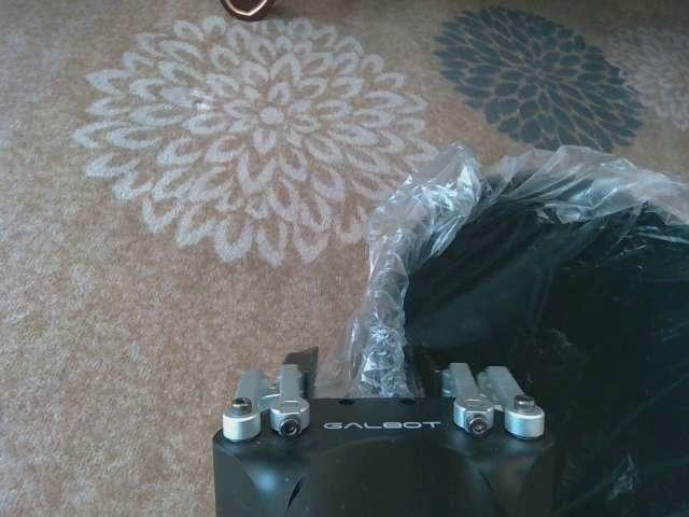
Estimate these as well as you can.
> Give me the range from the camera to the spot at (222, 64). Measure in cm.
58
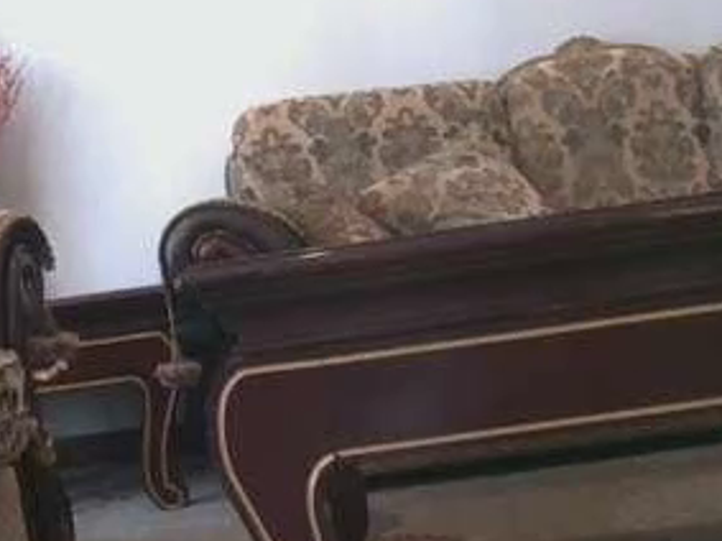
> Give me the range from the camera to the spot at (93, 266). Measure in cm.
302
